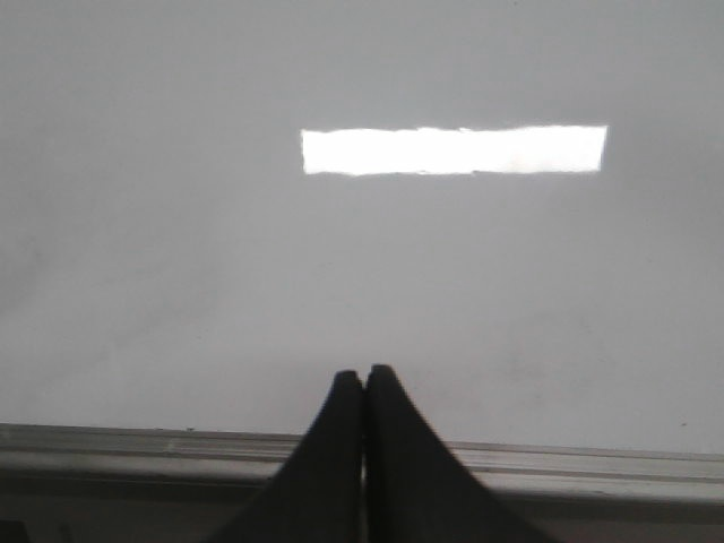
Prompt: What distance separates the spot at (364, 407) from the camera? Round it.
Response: 9cm

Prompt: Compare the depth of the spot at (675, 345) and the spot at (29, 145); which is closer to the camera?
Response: The spot at (675, 345)

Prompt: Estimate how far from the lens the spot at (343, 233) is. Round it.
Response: 27cm

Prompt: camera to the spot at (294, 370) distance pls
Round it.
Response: 25cm

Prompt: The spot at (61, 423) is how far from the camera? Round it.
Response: 25cm

